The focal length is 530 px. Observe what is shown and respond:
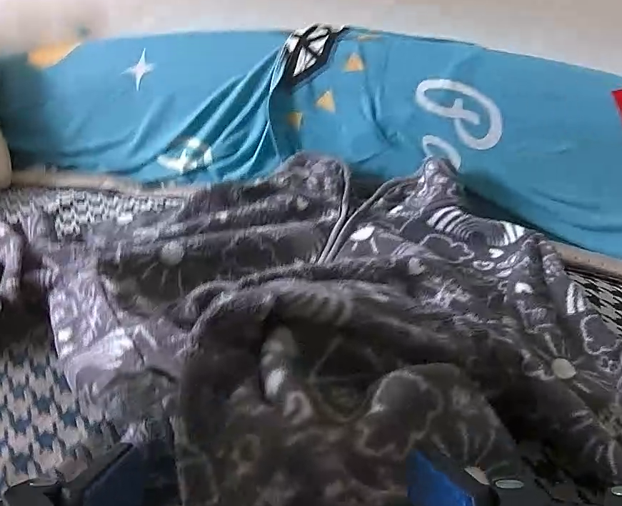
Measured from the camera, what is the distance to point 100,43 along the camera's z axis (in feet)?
1.92

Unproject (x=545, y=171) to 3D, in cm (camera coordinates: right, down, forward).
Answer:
(20.1, -7.5, 42.8)

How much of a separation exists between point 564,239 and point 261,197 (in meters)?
0.26

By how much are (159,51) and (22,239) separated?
0.913ft

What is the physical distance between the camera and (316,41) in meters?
0.49

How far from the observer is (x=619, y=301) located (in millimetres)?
359

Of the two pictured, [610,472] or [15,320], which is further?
[15,320]

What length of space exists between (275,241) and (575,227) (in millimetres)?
257

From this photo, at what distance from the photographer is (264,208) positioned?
416 millimetres

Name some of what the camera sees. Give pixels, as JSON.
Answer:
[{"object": "jacket", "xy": [305, 404]}]

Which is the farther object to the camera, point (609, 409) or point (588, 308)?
point (588, 308)

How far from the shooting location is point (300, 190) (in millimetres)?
434

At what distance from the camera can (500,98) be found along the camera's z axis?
1.427ft

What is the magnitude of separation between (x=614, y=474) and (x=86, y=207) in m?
0.51

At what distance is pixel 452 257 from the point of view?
0.38 m

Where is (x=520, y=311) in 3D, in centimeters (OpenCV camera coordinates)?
(12.7, 3.2, 30.7)

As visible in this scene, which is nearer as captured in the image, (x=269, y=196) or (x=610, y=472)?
(x=610, y=472)

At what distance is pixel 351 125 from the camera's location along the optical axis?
0.48 m
